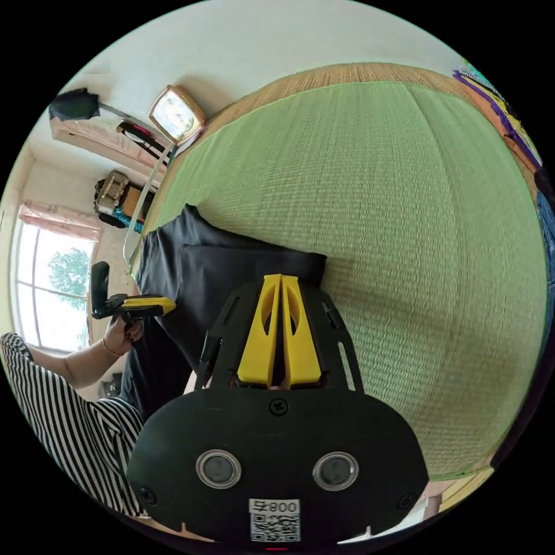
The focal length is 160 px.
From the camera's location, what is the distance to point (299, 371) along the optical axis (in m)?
0.062

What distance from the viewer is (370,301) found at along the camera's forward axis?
0.147 m

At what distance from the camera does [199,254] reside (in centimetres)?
27.9

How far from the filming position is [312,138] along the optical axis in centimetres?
21.6

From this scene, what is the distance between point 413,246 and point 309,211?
132 millimetres

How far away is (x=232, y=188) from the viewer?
11.75 inches

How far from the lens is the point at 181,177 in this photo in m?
0.530

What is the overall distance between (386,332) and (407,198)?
0.149 metres

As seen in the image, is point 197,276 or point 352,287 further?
point 197,276

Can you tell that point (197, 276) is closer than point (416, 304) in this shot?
No

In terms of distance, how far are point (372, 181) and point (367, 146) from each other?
72 millimetres

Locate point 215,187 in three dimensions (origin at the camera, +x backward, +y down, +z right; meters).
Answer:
(-0.341, -0.231, -0.160)

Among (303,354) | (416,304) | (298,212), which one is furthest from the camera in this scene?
(298,212)

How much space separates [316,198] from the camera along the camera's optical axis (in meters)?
0.197

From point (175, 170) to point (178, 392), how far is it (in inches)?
38.77

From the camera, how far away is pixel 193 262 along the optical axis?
28.9cm

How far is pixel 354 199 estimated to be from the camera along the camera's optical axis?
170 mm

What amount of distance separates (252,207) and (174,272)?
0.886 feet

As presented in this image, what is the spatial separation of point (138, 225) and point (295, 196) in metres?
2.593

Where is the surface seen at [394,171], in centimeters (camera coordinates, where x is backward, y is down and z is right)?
(-14.6, -13.8, 14.3)

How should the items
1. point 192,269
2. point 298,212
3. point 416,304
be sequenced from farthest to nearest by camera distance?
1. point 192,269
2. point 298,212
3. point 416,304

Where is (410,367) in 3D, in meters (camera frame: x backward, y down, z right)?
(-0.113, 0.082, 0.124)

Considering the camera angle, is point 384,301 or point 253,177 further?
point 253,177
